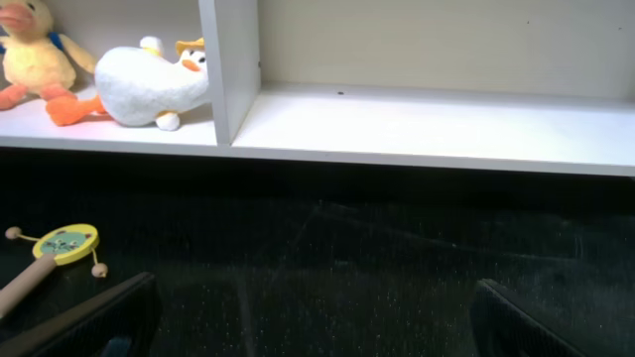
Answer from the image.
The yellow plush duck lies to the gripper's left.
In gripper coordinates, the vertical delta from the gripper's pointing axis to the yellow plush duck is 0.8cm up.
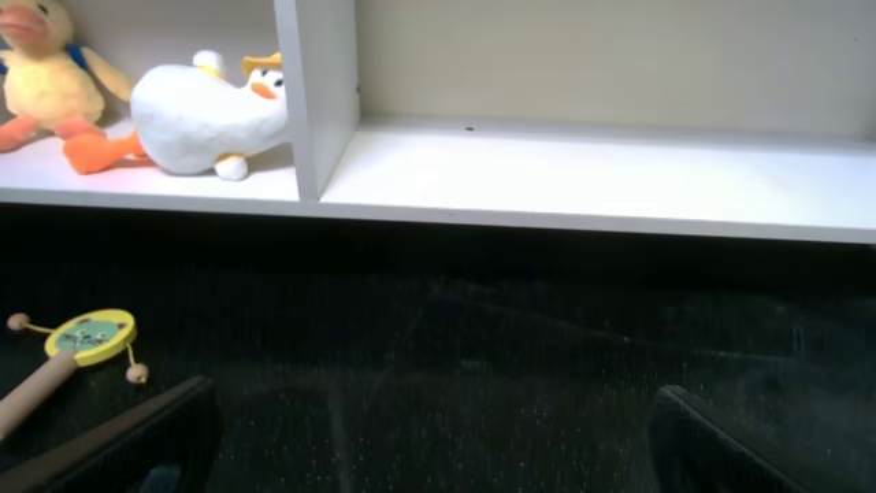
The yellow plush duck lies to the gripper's left.
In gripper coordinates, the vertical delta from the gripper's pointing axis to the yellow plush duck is 0.8cm up.
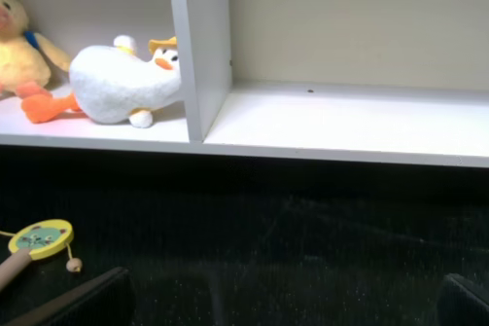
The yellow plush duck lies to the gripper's left.
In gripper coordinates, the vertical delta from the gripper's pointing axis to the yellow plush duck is 1.8cm up.
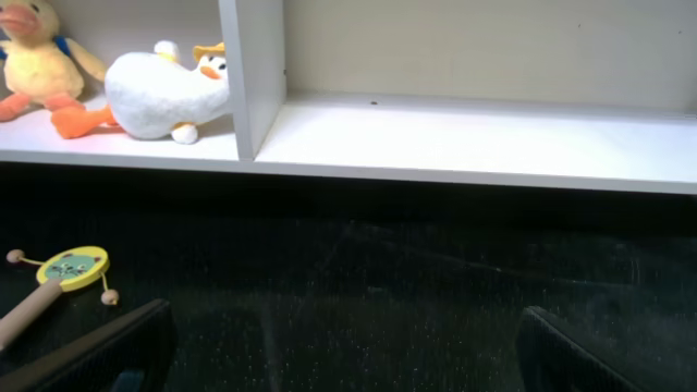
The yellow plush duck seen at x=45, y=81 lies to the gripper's left.
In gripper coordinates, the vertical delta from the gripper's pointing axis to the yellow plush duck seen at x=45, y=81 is 0.9cm up.
